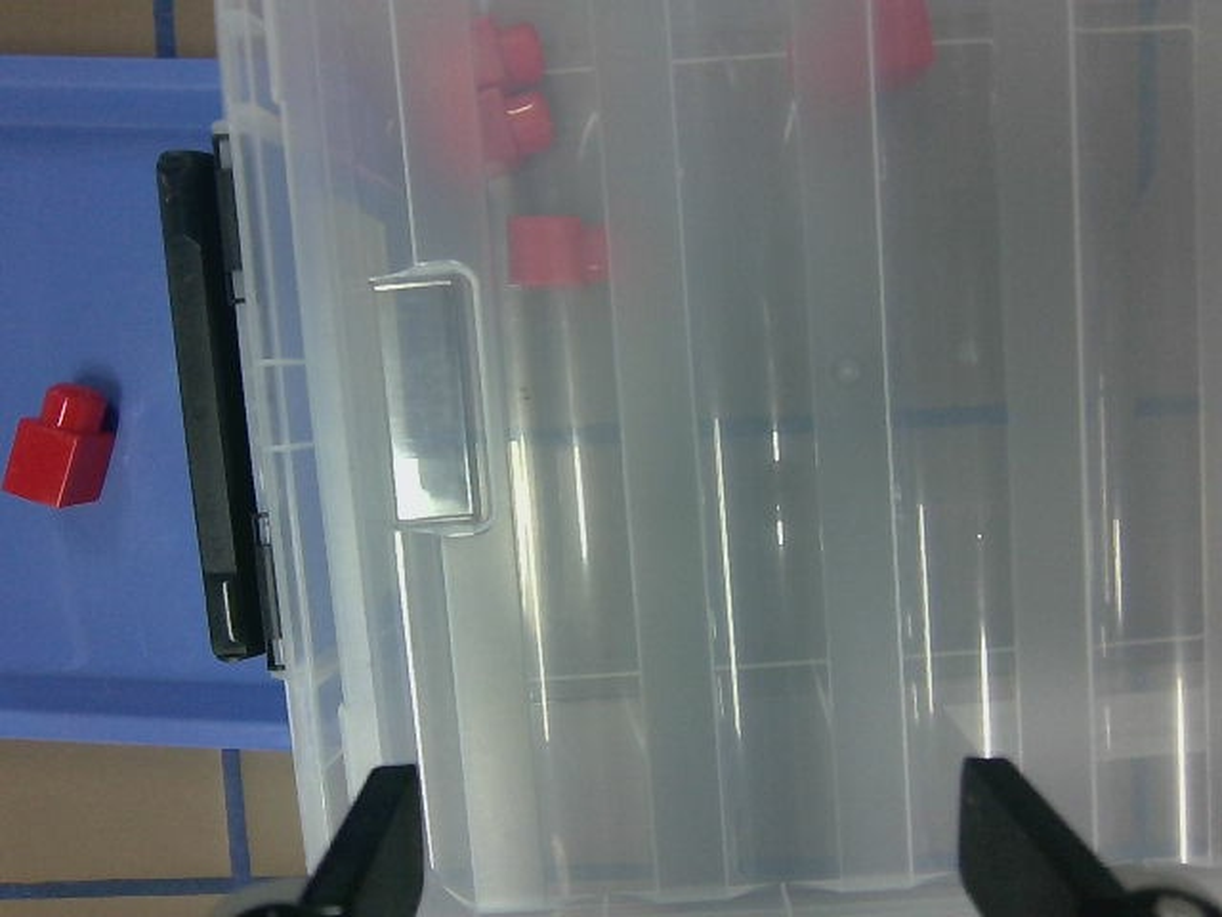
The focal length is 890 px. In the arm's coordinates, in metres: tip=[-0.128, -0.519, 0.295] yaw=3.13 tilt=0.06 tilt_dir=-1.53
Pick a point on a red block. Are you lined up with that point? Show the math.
Red block: pixel (62, 447)
Spot straight below the gripper: (647, 541)
Offset right in the picture ≈ -0.286 m
Offset up in the picture ≈ 0.056 m
Picture right, in the arm's axes = (cos(yaw), sin(yaw)) = (cos(3.13), sin(3.13)) = (-1.000, 0.012)
Picture up, in the arm's axes = (-sin(yaw), cos(yaw)) = (-0.012, -1.000)
Move = offset right × picture right + offset up × picture up = -0.286 × (-1.000, 0.012) + 0.056 × (-0.012, -1.000) = (0.285, -0.059) m
New position = tip + move = (-0.128, -0.519) + (0.285, -0.059) = (0.157, -0.578) m
Length of the move = √(0.285² + (-0.059)²) = 0.291 m
Lined up (within 0.02 m)? 0.291 ≥ 0.02, so no
